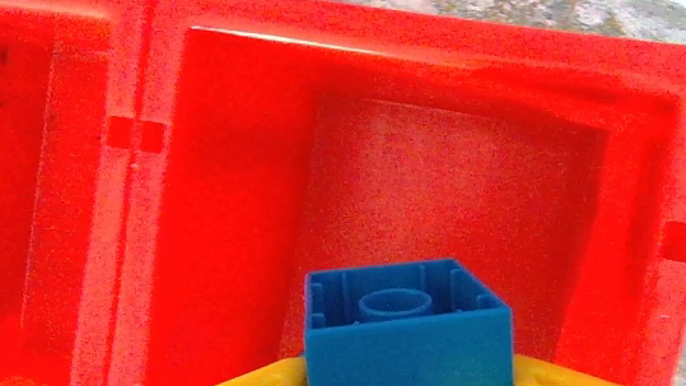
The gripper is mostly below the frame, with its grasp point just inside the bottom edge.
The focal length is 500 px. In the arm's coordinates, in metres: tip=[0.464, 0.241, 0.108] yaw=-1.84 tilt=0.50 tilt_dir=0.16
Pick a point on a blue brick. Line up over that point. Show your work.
Blue brick: at (410, 375)
Where the gripper would land: (408, 382)
Error right in the picture: about 0.005 m
Error up in the picture: about 0.009 m
Picture right, in the arm's axes = (cos(yaw), sin(yaw)) = (cos(-1.84), sin(-1.84)) = (-0.266, -0.964)
Picture up, in the arm's axes = (-sin(yaw), cos(yaw)) = (0.964, -0.266)
Move = error right * picture right + error up * picture up = 0.005 * (-0.266, -0.964) + 0.009 * (0.964, -0.266) = (0.007, -0.007) m
Target = tip + move = (0.464, 0.241) + (0.007, -0.007) = (0.471, 0.234) m
Length of the move = sqrt(0.007^2 + (-0.007)^2) = 0.010 m
Lined up already (within 0.02 m)? 0.010 < 0.02, so yes
